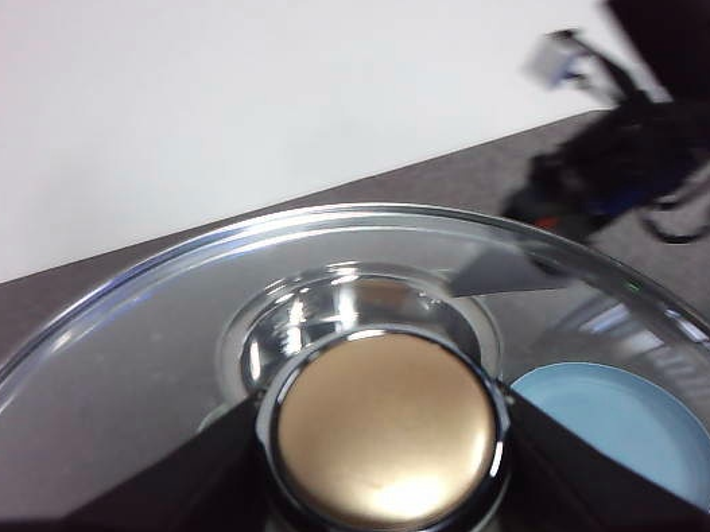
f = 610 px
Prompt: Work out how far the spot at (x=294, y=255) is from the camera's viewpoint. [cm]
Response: 21.1cm

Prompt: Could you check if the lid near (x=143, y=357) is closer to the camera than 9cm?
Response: no

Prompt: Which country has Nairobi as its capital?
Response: Nairobi is the capital of Kenya.

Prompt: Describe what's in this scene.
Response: A clear lid with a shiny metal-rimmed knob fills the lower part of the view, and a silvery round dish and a flat round item can be seen through it. Behind it are a dark grey surface and a plain white area. Some blurry dark equipment with cables is at the upper right.

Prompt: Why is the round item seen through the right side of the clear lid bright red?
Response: It isn't red; the round item there is light blue.

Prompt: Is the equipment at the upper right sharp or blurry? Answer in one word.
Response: Blurry

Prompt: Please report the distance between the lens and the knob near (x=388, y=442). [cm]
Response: 9.1cm

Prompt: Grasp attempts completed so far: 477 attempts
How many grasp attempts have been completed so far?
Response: 477 grasp attempts have been completed so far.

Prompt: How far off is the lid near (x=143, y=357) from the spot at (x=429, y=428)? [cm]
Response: 12.9cm

